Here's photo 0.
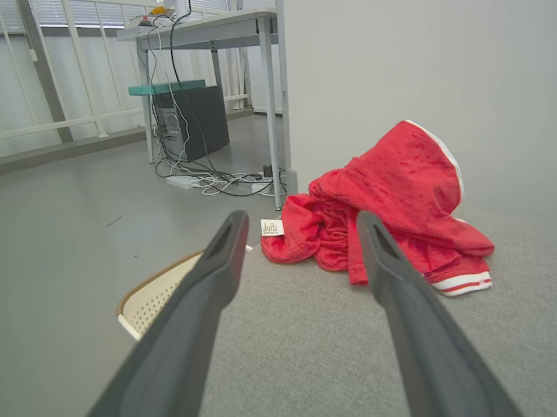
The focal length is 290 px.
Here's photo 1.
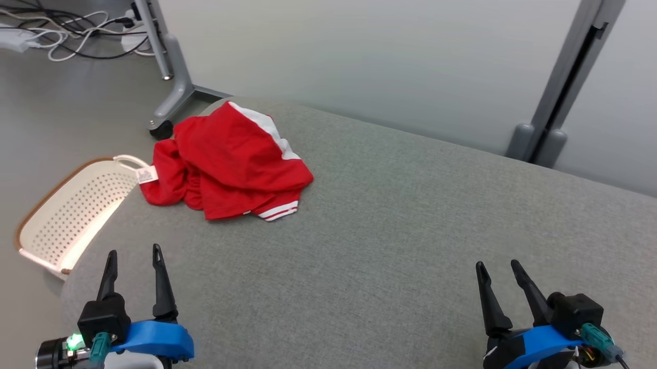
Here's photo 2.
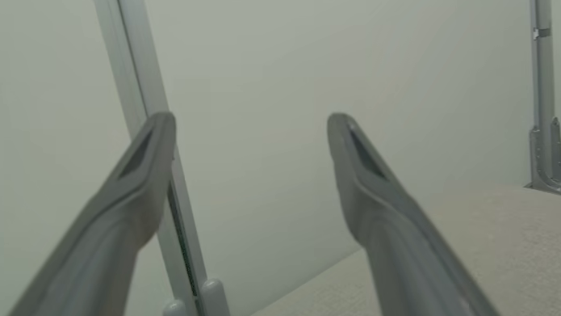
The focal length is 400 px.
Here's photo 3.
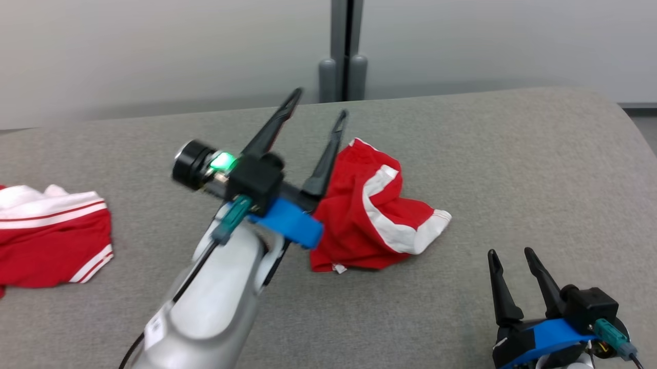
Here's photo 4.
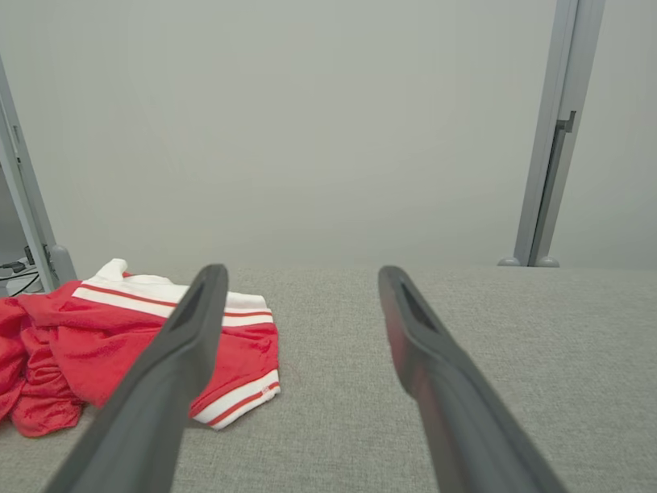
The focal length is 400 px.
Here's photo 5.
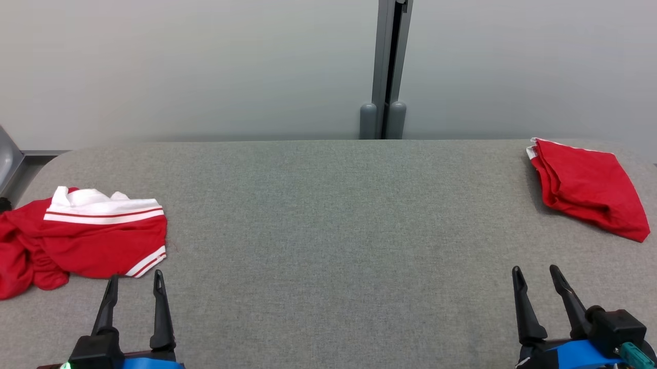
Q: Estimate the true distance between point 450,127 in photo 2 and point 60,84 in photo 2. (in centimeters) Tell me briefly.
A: I'd say 80.1 cm.
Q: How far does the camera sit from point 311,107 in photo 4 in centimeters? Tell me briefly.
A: 66.9 cm from the camera.
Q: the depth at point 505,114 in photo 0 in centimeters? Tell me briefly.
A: Maybe 55.9 cm.
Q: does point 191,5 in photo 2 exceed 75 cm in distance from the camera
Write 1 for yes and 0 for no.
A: 0
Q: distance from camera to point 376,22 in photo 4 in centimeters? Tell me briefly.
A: It's about 60.7 cm away.
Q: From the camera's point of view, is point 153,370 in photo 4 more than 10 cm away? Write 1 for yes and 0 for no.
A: 0
